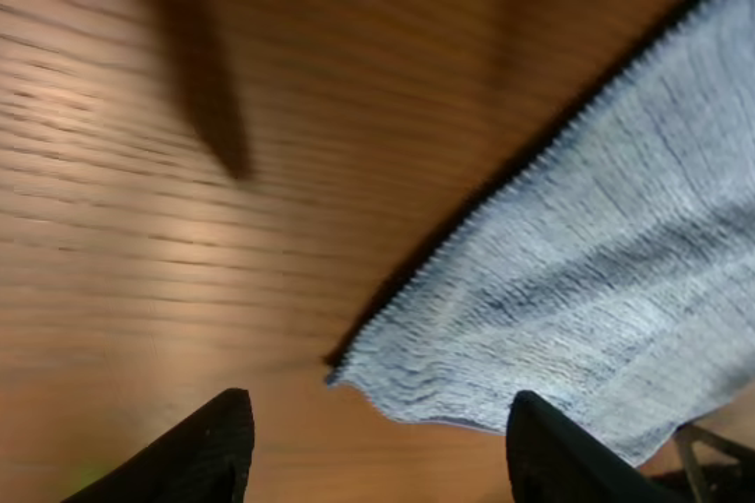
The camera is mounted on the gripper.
**Question:** Should the hand be moved left or right to match up with the blue cloth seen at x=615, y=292?
A: left
B: right
**Answer:** B

**Question:** how far forward along the gripper's axis is the blue cloth relative to the finger tips
A: 23.6 cm
B: 9.1 cm
C: 14.7 cm
D: 38.0 cm
**Answer:** B

